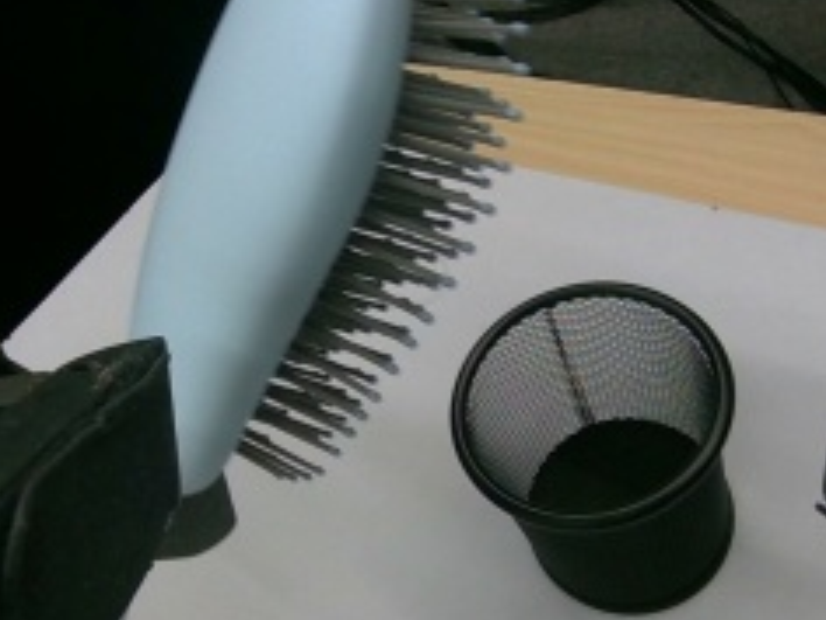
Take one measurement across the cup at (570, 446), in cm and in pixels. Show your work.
Physical size ~ 8.1 cm
Opposite edges: (456, 446), (722, 446)
Apparent size = 722 - 456 = 266 px
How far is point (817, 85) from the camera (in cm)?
127.1
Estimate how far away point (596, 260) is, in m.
0.399
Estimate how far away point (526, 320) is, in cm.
27.2
